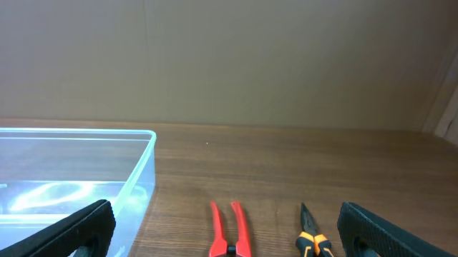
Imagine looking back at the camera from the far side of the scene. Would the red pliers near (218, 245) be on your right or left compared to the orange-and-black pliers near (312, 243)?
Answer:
right
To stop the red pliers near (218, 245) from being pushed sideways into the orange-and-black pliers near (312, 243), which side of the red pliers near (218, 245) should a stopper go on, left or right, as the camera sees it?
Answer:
right
